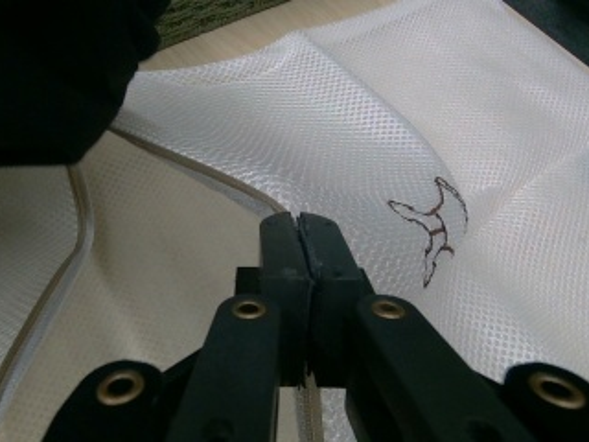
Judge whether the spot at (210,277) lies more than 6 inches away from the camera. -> Yes
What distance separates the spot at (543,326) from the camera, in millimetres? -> 245 millimetres
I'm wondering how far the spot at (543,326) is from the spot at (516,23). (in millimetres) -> 266 millimetres
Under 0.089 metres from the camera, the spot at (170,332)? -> No
